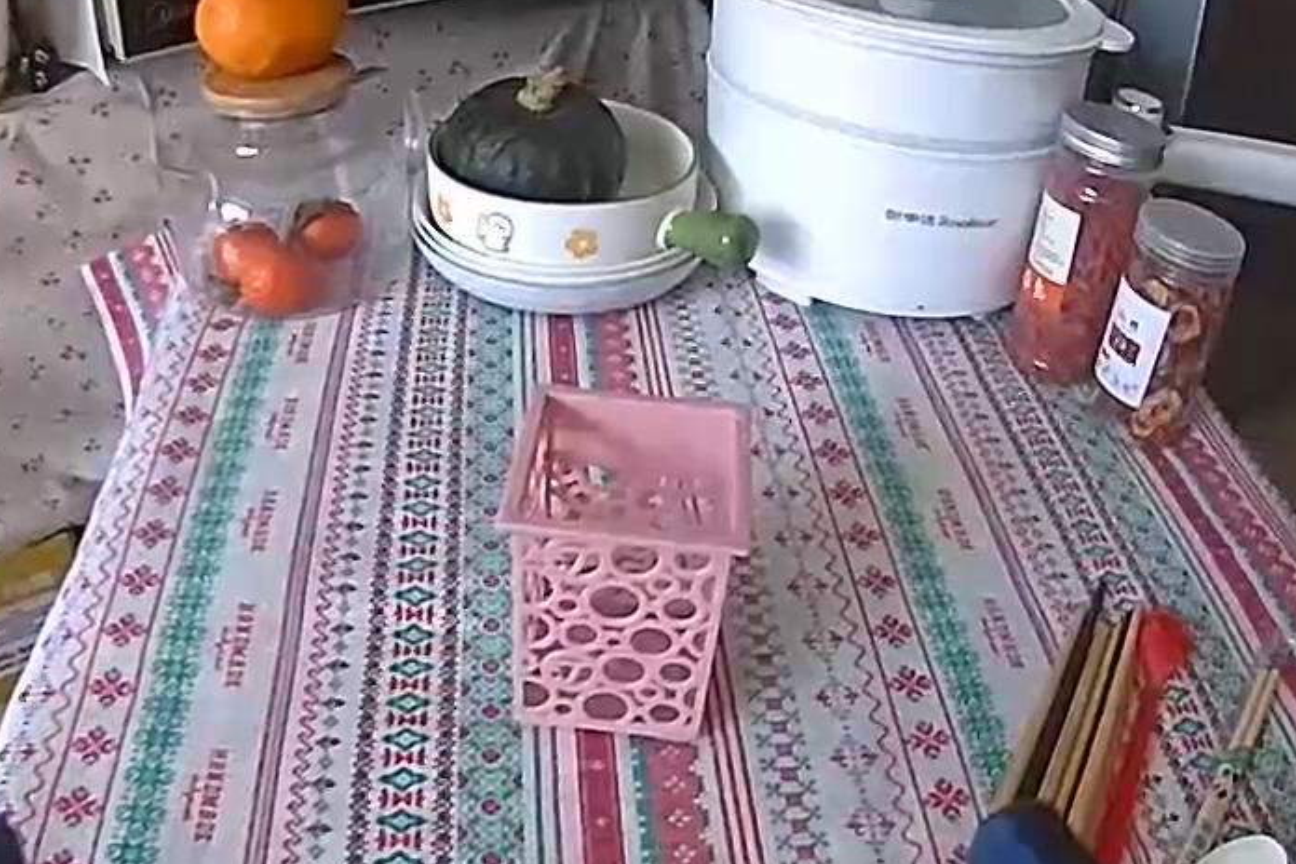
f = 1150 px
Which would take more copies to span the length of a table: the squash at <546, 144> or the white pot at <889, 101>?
the squash
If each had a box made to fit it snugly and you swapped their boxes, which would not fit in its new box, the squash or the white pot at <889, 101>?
the white pot
